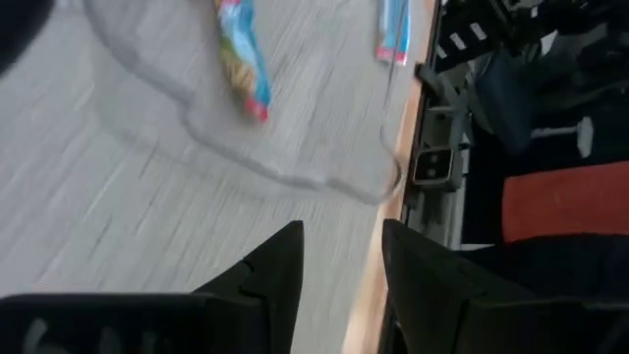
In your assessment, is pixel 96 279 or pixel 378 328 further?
pixel 378 328

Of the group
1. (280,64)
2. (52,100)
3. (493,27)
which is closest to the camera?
(52,100)

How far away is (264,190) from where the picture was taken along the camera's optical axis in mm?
263

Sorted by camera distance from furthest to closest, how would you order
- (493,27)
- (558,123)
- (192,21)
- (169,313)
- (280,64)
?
(558,123) → (493,27) → (280,64) → (192,21) → (169,313)

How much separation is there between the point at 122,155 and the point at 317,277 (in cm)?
18.3

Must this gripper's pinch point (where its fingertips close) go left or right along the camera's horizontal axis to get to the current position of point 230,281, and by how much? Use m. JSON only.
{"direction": "left", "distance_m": 0.028}

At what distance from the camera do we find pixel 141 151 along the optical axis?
20.9cm

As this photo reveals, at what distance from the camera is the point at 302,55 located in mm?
306

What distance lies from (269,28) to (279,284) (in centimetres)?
27.3

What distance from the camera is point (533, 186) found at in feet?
5.60

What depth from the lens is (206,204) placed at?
0.762ft

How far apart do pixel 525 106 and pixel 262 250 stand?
7.618 ft

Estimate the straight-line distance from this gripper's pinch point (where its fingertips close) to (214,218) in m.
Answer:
0.15

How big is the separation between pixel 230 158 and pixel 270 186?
41 mm

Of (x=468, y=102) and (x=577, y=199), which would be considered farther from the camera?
(x=468, y=102)

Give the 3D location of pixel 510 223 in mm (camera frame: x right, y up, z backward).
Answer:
(1049, -237, -1713)

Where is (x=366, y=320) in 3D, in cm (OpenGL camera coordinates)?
(4.9, -14.0, -31.7)

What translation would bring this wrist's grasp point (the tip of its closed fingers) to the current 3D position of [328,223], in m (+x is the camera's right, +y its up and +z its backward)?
(0.001, -0.022, -0.192)

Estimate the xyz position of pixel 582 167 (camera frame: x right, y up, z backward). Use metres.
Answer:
(1.313, 0.061, -1.558)

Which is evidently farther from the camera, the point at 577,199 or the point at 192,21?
the point at 577,199

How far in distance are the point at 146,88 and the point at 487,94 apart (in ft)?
6.21

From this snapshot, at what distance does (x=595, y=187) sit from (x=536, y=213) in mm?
271

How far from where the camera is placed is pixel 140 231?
0.20 metres

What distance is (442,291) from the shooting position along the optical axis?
66 millimetres

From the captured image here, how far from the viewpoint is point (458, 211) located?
6.745 feet

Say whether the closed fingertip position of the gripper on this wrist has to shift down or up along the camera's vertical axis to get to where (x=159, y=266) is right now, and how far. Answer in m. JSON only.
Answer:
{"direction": "down", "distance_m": 0.038}

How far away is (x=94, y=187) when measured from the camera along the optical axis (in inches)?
7.52
